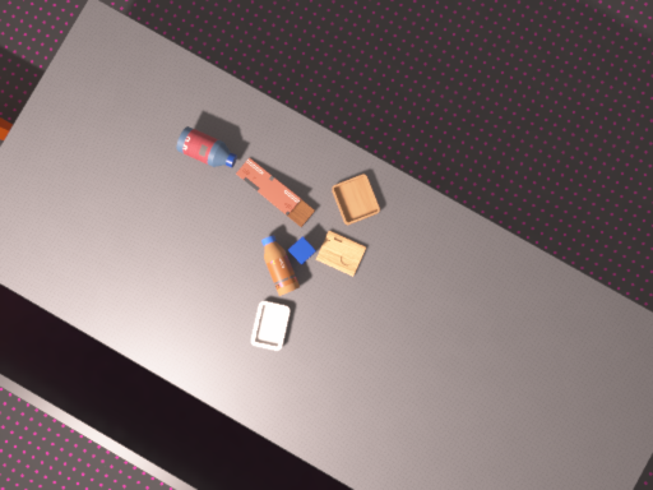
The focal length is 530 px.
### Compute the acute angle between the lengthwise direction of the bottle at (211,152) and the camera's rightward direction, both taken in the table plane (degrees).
~24°

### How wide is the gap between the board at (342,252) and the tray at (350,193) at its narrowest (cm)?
~2.9 centimetres

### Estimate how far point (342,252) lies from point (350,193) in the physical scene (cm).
~13.3 centimetres

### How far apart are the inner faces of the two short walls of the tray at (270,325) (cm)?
~8.3 centimetres

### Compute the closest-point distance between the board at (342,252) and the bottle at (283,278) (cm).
~5.6 centimetres

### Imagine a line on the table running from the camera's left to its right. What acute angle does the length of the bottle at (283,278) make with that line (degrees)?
~68°

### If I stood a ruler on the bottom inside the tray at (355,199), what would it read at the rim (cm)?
~1.4 centimetres

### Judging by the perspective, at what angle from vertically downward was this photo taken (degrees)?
~2°

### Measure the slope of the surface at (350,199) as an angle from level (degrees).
~0°

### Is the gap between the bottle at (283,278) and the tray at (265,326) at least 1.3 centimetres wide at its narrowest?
yes

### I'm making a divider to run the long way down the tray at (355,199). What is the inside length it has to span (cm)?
~8.4 centimetres

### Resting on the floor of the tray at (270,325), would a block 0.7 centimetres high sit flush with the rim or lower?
yes

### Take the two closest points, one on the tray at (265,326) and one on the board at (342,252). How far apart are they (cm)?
~12.1 centimetres

